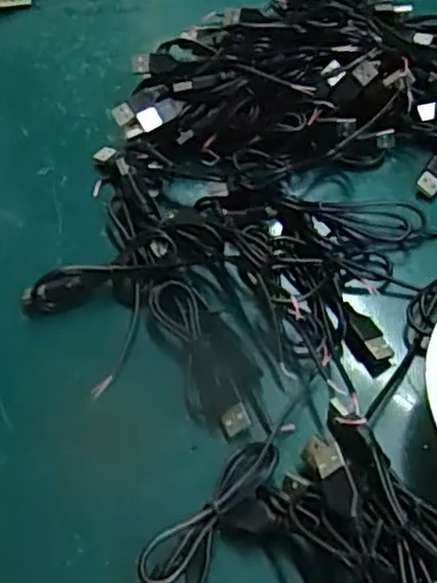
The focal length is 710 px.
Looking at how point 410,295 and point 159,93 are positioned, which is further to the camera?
point 159,93

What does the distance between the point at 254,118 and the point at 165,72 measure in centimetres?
6.8

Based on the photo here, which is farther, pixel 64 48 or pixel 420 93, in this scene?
pixel 64 48

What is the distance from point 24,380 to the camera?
368mm

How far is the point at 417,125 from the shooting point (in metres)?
0.43

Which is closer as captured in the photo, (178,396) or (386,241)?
(178,396)

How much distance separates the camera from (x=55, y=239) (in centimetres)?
42.3

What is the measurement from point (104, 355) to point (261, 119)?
0.562ft

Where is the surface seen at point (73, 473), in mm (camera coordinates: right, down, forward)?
(-65, 81, 339)

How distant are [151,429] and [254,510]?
6.5 cm

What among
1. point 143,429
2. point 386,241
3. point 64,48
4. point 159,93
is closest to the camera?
point 143,429

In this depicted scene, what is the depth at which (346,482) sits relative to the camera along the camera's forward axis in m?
0.29

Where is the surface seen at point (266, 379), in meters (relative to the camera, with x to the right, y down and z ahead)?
(0.024, 0.042, 0.349)

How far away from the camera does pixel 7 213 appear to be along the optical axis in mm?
445

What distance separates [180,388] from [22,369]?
8.3 centimetres

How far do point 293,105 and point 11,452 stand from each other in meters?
0.25

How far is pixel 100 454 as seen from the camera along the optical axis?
34.3cm

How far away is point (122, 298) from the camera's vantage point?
393mm

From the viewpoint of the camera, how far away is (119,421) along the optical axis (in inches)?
13.85

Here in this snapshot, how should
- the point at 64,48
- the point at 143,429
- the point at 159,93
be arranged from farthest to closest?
1. the point at 64,48
2. the point at 159,93
3. the point at 143,429

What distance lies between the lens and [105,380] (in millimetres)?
364

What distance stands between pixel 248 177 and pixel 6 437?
0.611 ft

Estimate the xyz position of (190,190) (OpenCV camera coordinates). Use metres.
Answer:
(-0.017, -0.063, 0.432)
